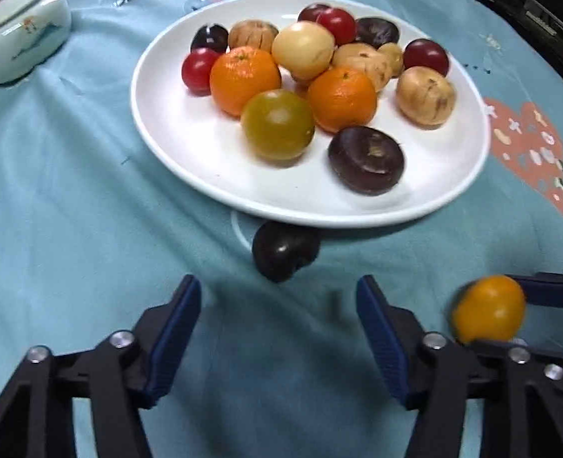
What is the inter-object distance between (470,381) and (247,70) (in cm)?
18.2

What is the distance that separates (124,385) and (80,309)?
10.1 centimetres

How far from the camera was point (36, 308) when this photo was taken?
0.130m

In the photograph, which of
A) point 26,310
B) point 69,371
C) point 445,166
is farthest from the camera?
point 445,166

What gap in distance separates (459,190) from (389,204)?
0.040 meters

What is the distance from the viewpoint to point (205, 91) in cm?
19.6

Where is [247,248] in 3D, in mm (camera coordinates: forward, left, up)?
(157, 17, -10)

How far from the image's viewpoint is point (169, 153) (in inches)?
5.60

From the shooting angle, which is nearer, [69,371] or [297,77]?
[69,371]

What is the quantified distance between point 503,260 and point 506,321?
0.063 meters

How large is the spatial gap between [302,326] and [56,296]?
13.5 cm

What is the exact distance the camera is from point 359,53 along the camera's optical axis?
19.1 centimetres

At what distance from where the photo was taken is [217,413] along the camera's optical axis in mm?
122

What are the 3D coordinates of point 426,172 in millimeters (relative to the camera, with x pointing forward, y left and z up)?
(177, -92, 34)

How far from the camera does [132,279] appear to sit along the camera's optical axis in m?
0.146

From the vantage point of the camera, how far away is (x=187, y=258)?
15.2cm

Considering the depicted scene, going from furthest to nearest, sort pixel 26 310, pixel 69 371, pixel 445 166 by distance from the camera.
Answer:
pixel 445 166
pixel 26 310
pixel 69 371

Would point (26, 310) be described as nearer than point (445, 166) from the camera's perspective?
Yes

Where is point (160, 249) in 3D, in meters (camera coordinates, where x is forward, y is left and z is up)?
(0.154, 0.064, -0.012)

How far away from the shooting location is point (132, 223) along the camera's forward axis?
0.159 metres

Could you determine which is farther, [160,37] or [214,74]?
[160,37]

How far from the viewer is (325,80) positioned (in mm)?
167

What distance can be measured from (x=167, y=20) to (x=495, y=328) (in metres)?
0.384
